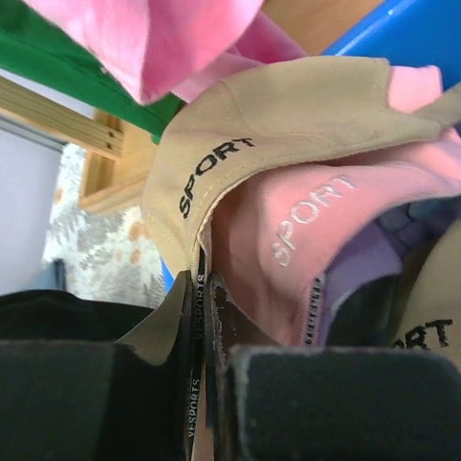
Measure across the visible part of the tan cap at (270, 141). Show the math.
Actual size ≈ 14.4 cm
Opposite edges: (143, 214), (391, 74)
Size in pixels = sqrt((391 - 143)^2 + (214 - 74)^2) = 285 px
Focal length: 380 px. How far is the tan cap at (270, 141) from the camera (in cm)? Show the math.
Depth = focal length * actual size / size in pixels = 380 * 14.4 / 285 = 19.2 cm
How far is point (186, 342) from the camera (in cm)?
8.1
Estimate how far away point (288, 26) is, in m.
0.426
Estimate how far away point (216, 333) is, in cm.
8.5
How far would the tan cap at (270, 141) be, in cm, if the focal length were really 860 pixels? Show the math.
Depth = focal length * actual size / size in pixels = 860 * 14.4 / 285 = 43.5 cm
